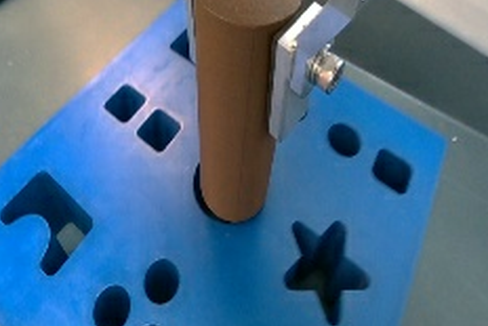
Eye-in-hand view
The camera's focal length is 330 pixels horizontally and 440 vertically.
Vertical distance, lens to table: 218 mm
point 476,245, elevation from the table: 0 mm
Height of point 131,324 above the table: 50 mm
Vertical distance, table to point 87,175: 50 mm
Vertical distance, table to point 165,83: 49 mm
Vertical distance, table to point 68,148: 50 mm
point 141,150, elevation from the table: 50 mm
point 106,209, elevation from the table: 50 mm
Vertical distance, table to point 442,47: 41 mm
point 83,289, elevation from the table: 50 mm
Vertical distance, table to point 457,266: 0 mm
